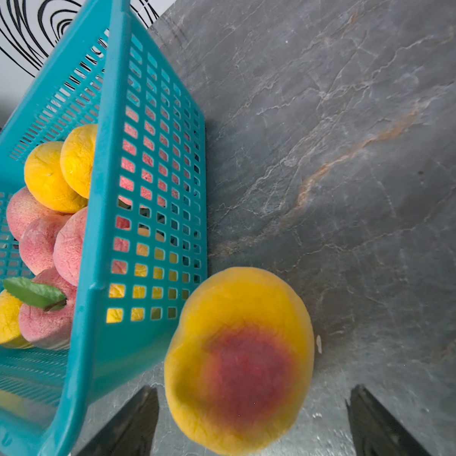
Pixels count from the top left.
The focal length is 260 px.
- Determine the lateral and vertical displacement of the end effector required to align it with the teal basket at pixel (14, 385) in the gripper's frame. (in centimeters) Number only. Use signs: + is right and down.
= (-18.4, +10.0)
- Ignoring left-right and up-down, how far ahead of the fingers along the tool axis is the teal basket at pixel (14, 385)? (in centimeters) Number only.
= 6.0
